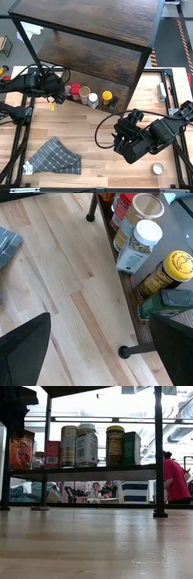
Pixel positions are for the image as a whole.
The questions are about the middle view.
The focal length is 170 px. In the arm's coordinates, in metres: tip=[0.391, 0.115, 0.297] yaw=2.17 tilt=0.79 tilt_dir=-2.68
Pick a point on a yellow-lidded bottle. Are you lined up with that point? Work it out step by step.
Yellow-lidded bottle: at (167, 273)
Spot straight below the gripper: (70, 353)
Gap right in the image ~ 0.132 m
Gap up in the image ~ 0.103 m
Image right, in the arm's axes = (cos(yaw), sin(yaw)) = (cos(2.17), sin(2.17)) = (-0.564, 0.826)
Image up, in the arm's axes = (-sin(yaw), cos(yaw)) = (-0.826, -0.564)
Move = gap right * image right + gap up * image up = 0.132 * (-0.564, 0.826) + 0.103 * (-0.826, -0.564) = (-0.160, 0.051) m
Goal = tip + move = (0.391, 0.115) + (-0.160, 0.051) = (0.231, 0.166) m
Distance to move = sqrt((-0.160)**2 + 0.051**2) = 0.168 m
Lined up (within 0.02 m)? 0.168 >= 0.02, so no
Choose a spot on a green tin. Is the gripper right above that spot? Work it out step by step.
Green tin: at (167, 302)
Spot straight below the gripper: (70, 353)
Gap right in the image ~ 0.130 m
Gap up in the image ~ 0.060 m
Image right, in the arm's axes = (cos(yaw), sin(yaw)) = (cos(2.17), sin(2.17)) = (-0.564, 0.826)
Image up, in the arm's axes = (-sin(yaw), cos(yaw)) = (-0.826, -0.564)
Move = gap right * image right + gap up * image up = 0.130 * (-0.564, 0.826) + 0.060 * (-0.826, -0.564) = (-0.123, 0.074) m
Goal = tip + move = (0.391, 0.115) + (-0.123, 0.074) = (0.268, 0.189) m
Distance to move = sqrt((-0.123)**2 + 0.074**2) = 0.144 m
Lined up (within 0.02 m)? 0.144 >= 0.02, so no
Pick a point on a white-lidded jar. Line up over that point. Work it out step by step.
White-lidded jar: at (140, 241)
Spot straight below the gripper: (70, 353)
Gap right in the image ~ 0.094 m
Gap up in the image ~ 0.157 m
Image right, in the arm's axes = (cos(yaw), sin(yaw)) = (cos(2.17), sin(2.17)) = (-0.564, 0.826)
Image up, in the arm's axes = (-sin(yaw), cos(yaw)) = (-0.826, -0.564)
Move = gap right * image right + gap up * image up = 0.094 * (-0.564, 0.826) + 0.157 * (-0.826, -0.564) = (-0.183, -0.011) m
Goal = tip + move = (0.391, 0.115) + (-0.183, -0.011) = (0.208, 0.104) m
Distance to move = sqrt((-0.183)**2 + (-0.011)**2) = 0.183 m
Lined up to begin with (within 0.02 m)? 0.183 >= 0.02, so no
